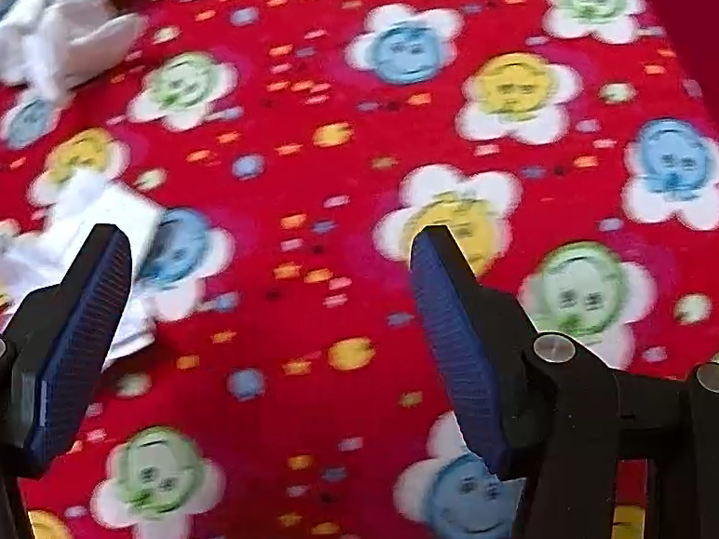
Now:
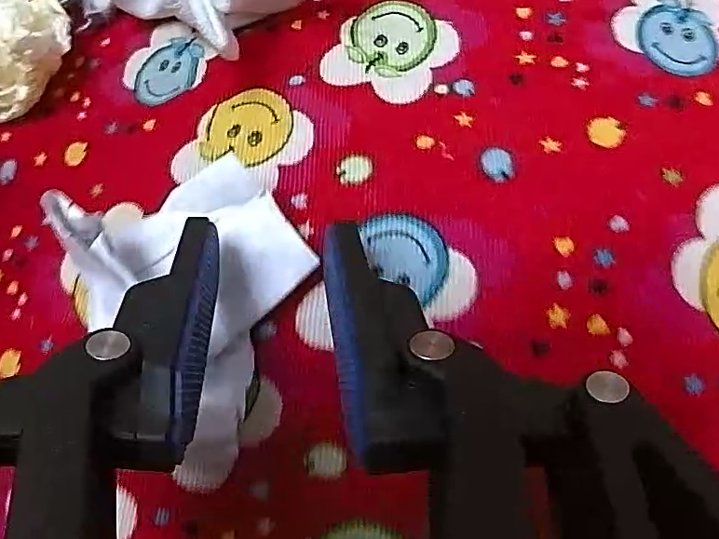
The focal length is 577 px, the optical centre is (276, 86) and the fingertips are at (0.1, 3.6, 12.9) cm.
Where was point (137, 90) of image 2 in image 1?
[9, 139]
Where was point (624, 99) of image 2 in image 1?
[350, 108]
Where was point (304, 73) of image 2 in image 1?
[120, 114]
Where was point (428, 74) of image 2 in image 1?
[206, 106]
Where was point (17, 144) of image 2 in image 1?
out of view
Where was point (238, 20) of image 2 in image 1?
[77, 79]
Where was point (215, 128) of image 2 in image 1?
[60, 160]
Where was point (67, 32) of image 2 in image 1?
out of view
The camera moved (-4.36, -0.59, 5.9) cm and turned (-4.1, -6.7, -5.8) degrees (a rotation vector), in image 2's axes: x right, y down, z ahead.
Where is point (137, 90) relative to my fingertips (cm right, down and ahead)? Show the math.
In image 1: (9, 139)
Lens distortion: too large to triangulate
Depth: about 19.0 cm
Right of the camera = (x - centre x) * depth / focal length = (137 - 276) * 19.0 / 577 = -4.6 cm
Down from the camera = (y - centre y) * depth / focal length = (90 - 86) * 19.0 / 577 = 0.1 cm
From the fingertips = (right, down, depth) - fingertips = (-4.6, 0.1, 19.0) - (0.1, 3.6, 12.9) = (-4.7, -3.5, 6.1) cm
Would the fingertips close on that exact spot? no
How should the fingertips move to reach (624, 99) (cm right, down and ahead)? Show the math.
In image 1: (350, 108)
Lens distortion: too large to triangulate
Depth: about 13.1 cm
Right of the camera: about 9.1 cm
Down from the camera: about 0.3 cm
From the fingertips = (right, down, depth) - fingertips = (9.1, 0.3, 13.1) - (0.1, 3.6, 12.9) = (9.0, -3.3, 0.2) cm
Would the fingertips close on that exact spot? no
